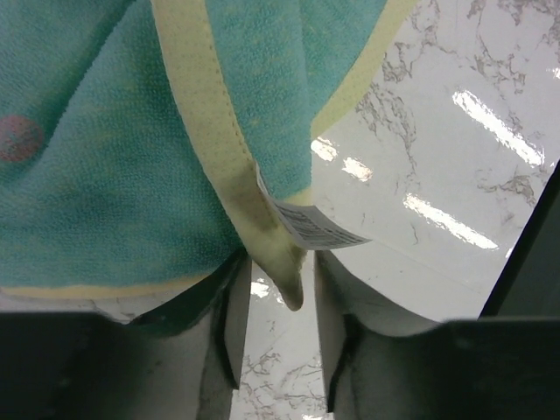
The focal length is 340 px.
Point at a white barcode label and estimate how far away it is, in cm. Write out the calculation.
Location: (313, 231)
Edges: (292, 236), (312, 206)
Apparent size = sqrt((312 - 292)^2 + (236 - 206)^2) = 36 px
Real size: about 1.2 cm
Distance from the camera = focal length * real size / apparent size = 340 * 1.2 / 36 = 11.3 cm
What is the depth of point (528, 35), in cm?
19.4
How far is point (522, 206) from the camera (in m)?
0.218
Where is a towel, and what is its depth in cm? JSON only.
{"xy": [143, 108], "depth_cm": 11.1}
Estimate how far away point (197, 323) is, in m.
0.070
